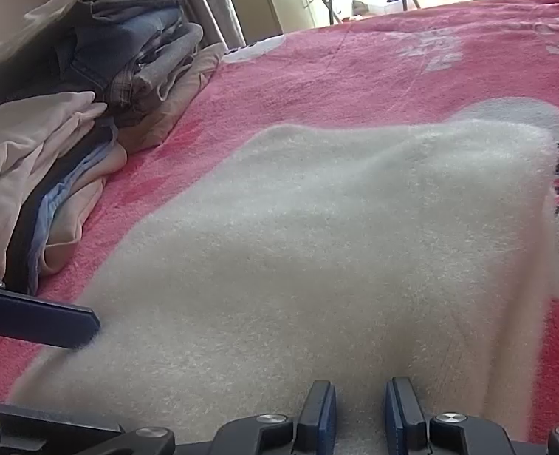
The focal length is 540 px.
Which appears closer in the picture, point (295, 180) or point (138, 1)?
point (295, 180)

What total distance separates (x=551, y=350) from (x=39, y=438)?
201 mm

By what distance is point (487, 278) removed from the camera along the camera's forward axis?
0.160m

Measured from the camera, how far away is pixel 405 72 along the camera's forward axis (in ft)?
1.793

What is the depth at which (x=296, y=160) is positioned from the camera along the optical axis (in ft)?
0.979

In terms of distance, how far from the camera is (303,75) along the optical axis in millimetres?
635

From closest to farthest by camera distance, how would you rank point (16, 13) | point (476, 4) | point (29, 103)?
point (29, 103) → point (476, 4) → point (16, 13)

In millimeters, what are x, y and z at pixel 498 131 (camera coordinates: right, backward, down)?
(100, -239, -46)

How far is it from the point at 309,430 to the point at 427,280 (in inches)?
3.17

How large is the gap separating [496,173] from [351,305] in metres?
0.085

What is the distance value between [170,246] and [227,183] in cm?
7.1

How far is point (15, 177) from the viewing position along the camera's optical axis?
426 mm

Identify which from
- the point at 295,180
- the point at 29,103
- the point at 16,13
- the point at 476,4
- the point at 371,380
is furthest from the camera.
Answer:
the point at 16,13

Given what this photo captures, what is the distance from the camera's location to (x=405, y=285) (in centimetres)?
16.7

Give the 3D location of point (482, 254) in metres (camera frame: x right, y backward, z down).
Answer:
(0.065, -0.170, 0.008)

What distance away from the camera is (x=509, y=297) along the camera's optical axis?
15.9 centimetres

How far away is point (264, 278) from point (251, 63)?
0.609 metres

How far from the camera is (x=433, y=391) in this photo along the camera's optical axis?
13.8 centimetres

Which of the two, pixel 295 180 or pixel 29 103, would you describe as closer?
pixel 295 180

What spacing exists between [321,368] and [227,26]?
5.827 feet

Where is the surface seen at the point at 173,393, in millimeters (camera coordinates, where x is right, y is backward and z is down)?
(-34, -162, 50)

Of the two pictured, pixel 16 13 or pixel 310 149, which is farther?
pixel 16 13

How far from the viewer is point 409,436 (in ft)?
0.324
